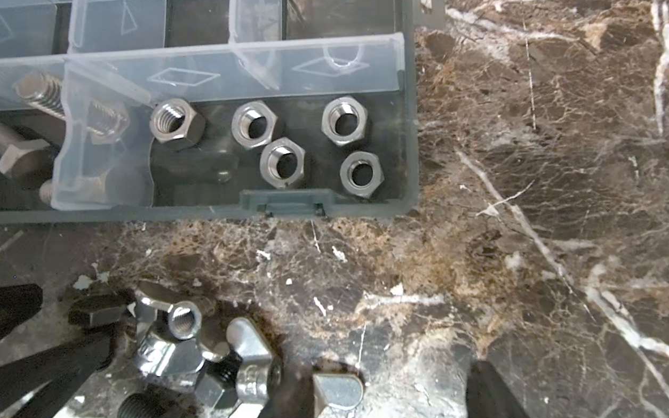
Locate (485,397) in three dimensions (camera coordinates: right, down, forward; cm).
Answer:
(3.4, 4.0, 8.0)

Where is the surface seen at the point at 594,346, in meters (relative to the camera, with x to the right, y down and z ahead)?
(0.128, 0.064, 0.165)

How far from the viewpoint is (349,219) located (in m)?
0.20

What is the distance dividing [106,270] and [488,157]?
0.22 metres

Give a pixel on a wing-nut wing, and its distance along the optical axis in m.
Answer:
(337, 391), 0.187 m

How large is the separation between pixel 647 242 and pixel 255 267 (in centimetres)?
20.5

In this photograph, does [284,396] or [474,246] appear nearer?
[284,396]

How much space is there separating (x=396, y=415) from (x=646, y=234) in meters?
0.15

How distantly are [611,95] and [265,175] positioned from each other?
18.9cm

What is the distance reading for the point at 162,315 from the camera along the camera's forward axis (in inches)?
8.29

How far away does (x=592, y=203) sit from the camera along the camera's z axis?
16.8 centimetres

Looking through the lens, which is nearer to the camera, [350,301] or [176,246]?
[350,301]

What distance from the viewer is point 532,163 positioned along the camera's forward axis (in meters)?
0.18

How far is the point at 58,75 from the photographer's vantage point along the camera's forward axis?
0.18m

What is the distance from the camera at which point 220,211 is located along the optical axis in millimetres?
160

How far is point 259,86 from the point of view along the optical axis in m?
0.19

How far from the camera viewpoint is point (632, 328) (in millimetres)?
161

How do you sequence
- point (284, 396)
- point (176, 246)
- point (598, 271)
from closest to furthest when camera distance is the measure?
1. point (284, 396)
2. point (598, 271)
3. point (176, 246)
